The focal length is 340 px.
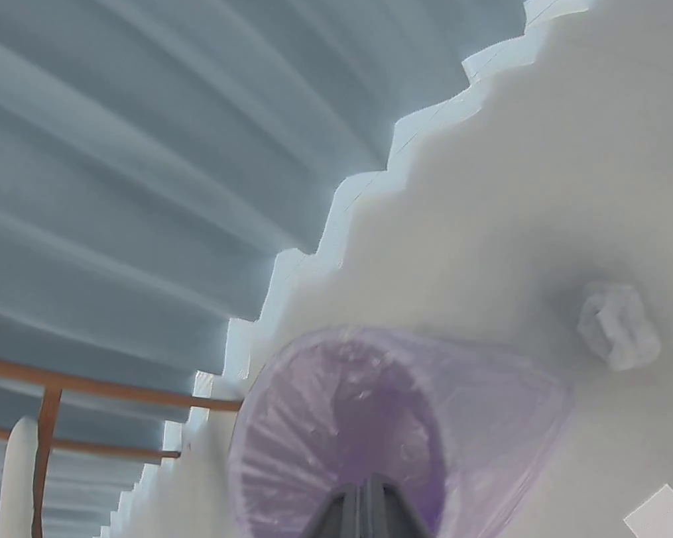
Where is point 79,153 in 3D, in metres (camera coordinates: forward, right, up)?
(0.489, -0.425, 0.199)

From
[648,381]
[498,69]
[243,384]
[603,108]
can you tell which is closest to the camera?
[648,381]

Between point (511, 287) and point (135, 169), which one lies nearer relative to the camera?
point (511, 287)

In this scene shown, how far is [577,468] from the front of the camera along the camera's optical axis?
0.28 meters

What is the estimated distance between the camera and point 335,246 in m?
0.71

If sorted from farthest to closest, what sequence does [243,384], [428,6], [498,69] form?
1. [243,384]
2. [498,69]
3. [428,6]

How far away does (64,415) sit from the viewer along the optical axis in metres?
0.65

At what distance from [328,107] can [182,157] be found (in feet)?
0.79

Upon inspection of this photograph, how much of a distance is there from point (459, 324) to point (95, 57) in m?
0.64

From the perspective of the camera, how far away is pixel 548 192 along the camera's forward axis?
0.45 m

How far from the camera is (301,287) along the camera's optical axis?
73.9 centimetres

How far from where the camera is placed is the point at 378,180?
707 millimetres

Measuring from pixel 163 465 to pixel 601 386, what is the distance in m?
1.09

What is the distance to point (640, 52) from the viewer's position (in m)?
0.40

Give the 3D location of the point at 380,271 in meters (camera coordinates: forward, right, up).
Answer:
(0.605, 0.078, -0.005)

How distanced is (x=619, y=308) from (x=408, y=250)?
1.151 ft

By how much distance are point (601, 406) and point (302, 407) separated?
33.0 cm

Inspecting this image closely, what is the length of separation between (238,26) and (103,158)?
29.9 centimetres

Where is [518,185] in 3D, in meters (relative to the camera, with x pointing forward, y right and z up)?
(0.483, 0.278, 0.135)

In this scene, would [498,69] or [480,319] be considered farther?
[498,69]

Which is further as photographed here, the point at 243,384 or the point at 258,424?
the point at 243,384

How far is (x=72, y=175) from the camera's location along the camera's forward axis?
0.48 metres

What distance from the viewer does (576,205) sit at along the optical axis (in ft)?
1.34
